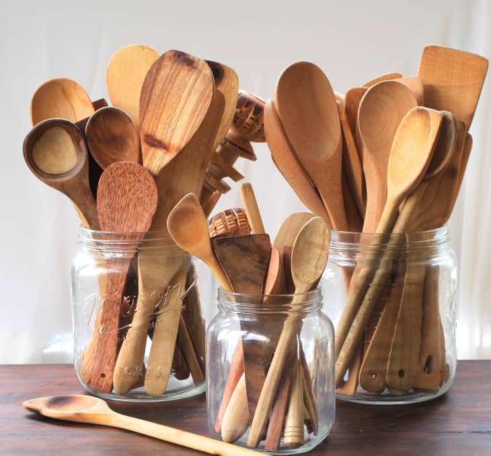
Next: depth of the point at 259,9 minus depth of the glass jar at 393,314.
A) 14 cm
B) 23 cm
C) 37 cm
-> C) 37 cm
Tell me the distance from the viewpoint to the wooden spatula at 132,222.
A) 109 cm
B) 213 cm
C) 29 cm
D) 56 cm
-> A) 109 cm
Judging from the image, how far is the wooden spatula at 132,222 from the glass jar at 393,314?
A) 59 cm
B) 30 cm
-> B) 30 cm
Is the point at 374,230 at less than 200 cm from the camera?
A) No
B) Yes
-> B) Yes
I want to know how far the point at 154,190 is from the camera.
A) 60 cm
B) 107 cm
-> B) 107 cm
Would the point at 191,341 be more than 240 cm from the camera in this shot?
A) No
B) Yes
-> A) No
